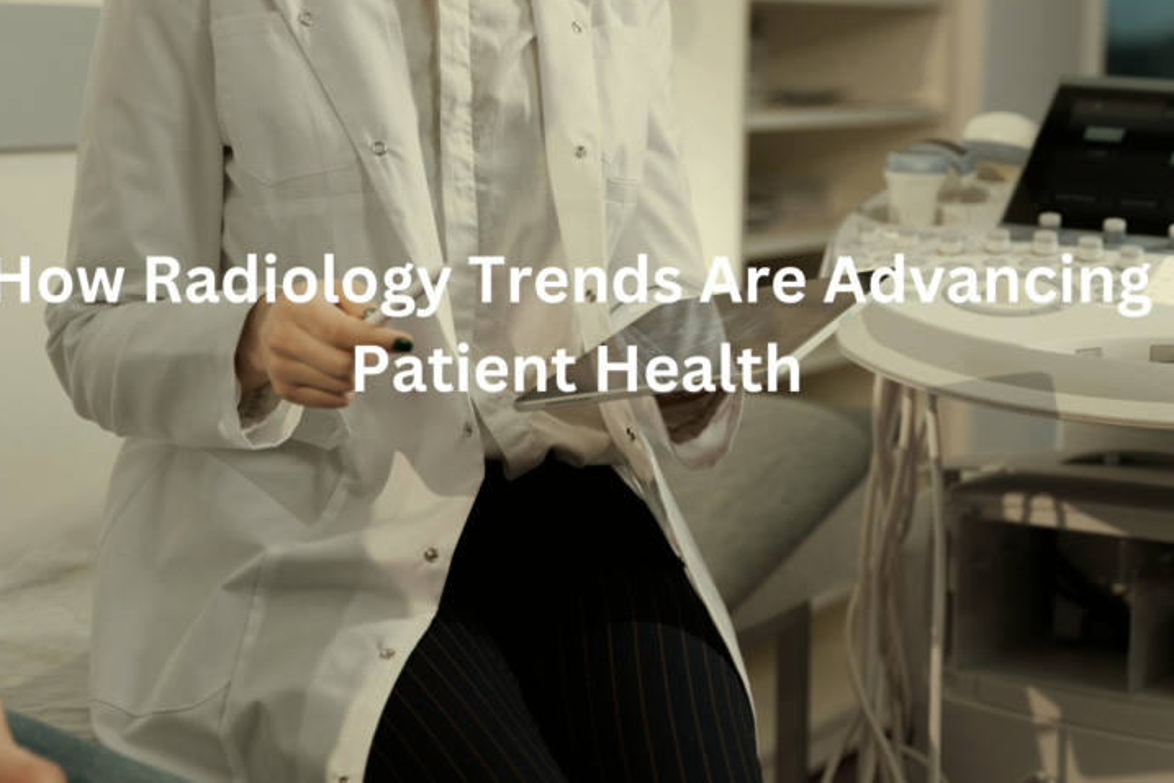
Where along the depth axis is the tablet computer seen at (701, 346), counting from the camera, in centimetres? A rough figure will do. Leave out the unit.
136
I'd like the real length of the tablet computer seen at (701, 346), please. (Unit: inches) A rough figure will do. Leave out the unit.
10
